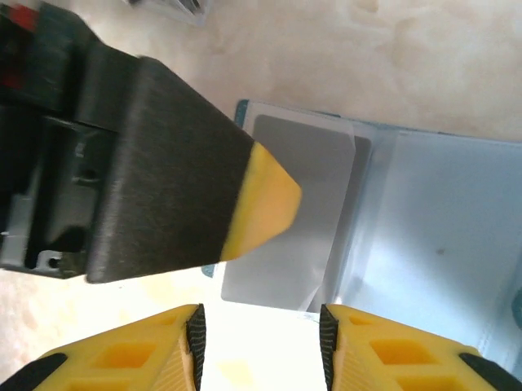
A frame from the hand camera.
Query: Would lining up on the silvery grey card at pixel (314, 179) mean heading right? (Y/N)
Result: Y.
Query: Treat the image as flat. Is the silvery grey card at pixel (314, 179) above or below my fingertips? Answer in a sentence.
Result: In the image, the silvery grey card at pixel (314, 179) is above the fingertips.
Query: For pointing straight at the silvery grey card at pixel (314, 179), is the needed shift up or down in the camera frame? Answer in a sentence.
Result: Go up to aim at the silvery grey card at pixel (314, 179).
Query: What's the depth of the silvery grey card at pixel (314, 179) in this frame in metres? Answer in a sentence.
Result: Its depth is about 0.157 m.
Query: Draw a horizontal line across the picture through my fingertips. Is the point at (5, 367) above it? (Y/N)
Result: N.
